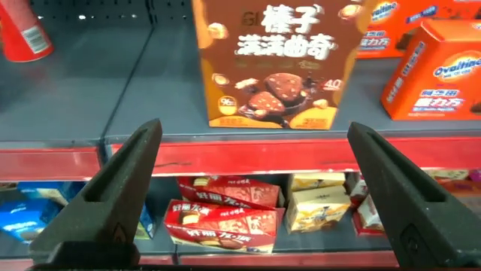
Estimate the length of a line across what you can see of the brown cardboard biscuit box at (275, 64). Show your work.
Physical size: about 13.5 cm
Edge pixels: (201, 64), (353, 64)
Apparent size = 353 - 201 = 152 px
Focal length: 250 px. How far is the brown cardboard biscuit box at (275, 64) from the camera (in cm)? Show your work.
Distance from the camera = focal length * physical size / apparent size = 250 * 13.5 / 152 = 22.2 cm
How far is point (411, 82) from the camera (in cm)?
25.5
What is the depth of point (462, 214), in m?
0.071
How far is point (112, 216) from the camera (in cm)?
7.3
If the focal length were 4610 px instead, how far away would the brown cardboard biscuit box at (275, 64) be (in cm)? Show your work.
Distance from the camera = focal length * physical size / apparent size = 4610 * 13.5 / 152 = 409.4 cm
